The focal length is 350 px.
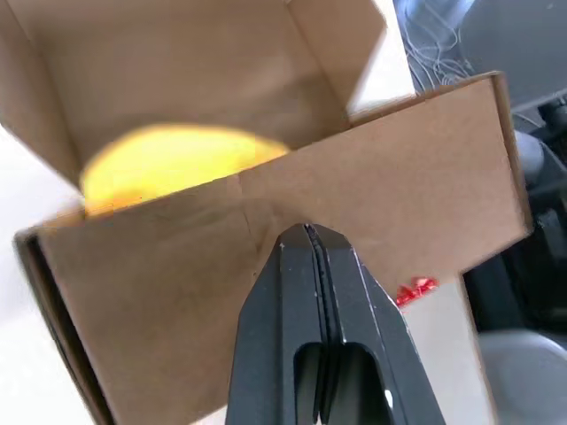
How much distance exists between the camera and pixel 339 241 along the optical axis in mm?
79

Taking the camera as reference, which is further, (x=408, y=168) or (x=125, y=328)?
(x=408, y=168)

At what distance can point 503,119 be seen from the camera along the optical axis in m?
0.12

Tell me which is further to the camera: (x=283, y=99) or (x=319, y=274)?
(x=283, y=99)

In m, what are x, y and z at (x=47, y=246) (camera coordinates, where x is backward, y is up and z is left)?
(-0.079, -0.008, 0.054)

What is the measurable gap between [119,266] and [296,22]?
0.23 m

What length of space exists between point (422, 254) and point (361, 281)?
0.190ft

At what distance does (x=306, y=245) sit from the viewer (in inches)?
2.98

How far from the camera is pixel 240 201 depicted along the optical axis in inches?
3.78

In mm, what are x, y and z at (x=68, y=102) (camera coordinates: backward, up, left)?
(-190, 62, 118)

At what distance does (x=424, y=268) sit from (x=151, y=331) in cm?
8.7

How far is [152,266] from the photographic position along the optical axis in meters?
0.09

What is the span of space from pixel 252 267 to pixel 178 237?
2.2 centimetres

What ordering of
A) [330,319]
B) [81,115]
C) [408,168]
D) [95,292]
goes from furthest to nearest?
[81,115]
[408,168]
[95,292]
[330,319]

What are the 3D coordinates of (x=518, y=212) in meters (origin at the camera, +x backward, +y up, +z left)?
(-0.128, 0.000, -0.087)

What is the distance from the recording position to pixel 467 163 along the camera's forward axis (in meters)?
0.12

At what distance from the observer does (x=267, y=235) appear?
99 millimetres

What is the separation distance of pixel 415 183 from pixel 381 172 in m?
0.01

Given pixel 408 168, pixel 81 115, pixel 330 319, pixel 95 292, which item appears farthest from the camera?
pixel 81 115

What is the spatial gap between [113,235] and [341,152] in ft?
0.22

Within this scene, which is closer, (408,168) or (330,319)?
(330,319)

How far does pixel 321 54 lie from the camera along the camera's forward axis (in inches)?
9.59

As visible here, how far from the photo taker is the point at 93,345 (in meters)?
0.08
